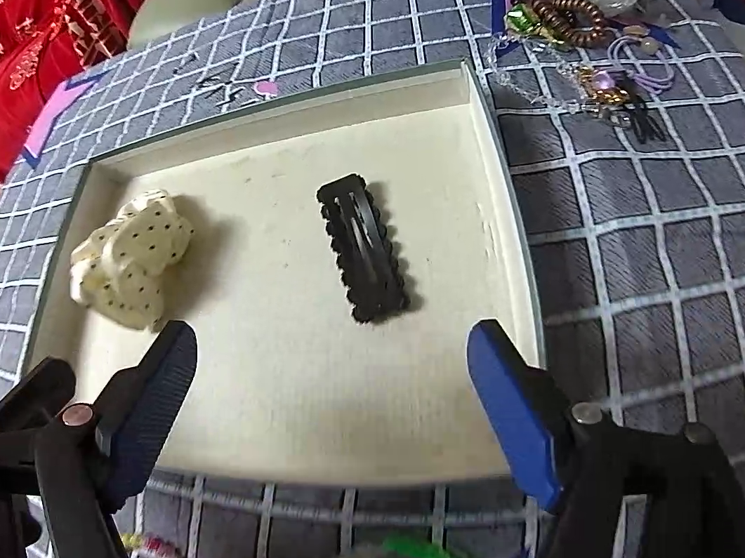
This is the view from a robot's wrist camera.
Sweeping your eyes across from the left edge, would the cream polka-dot scrunchie be seen after or before the midpoint? before
In this frame rotated by 180 degrees, is the cream polka-dot scrunchie to the left or right of the black scalloped hair clip? right
